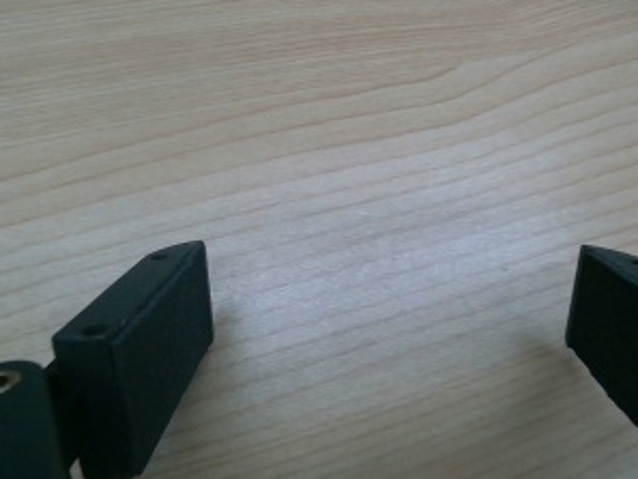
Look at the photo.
Question: Distance of the point at <226, 411> from camera < 20 cm? True or false?
Answer: true

Question: Could you estimate how far the point at <551, 31> is from the camera? I need it in centimeters. Just the number.
Answer: 15.4

Question: In this picture, how far from the camera is the point at <535, 114>? I need it in centimeters. Just the number.
Answer: 13.7

Question: I need to know which of the point at <52, 310> and the point at <535, 50> is farther from the camera.
Answer: point at <535, 50>

Question: How far off is the point at <381, 321> from whoever took this picture? I need it in centimeters. Just the number.
Answer: 10.8

